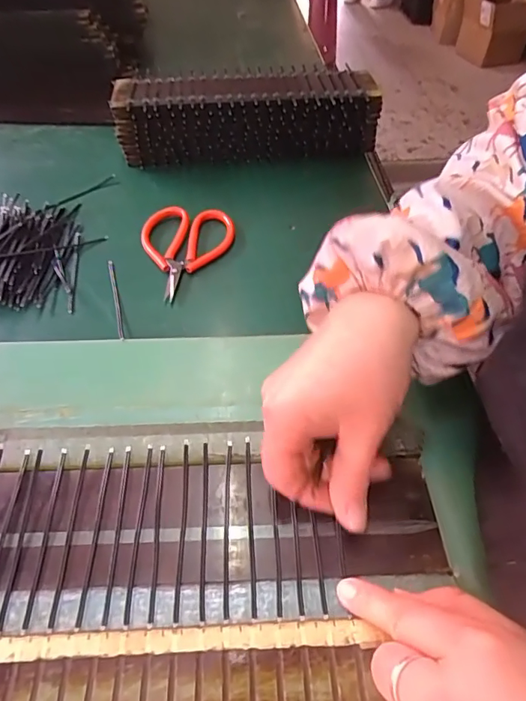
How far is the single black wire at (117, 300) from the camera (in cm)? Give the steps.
Edge pixels: (110, 260), (122, 340)
Physical size ~ 6.5 cm
Size in pixels = sqrt((122 - 110)**2 + (340 - 260)**2) = 81 px
Focal length ~ 490 px
Distance = focal length * physical size / size in pixels = 490 * 6.5 / 81 = 39.3 cm
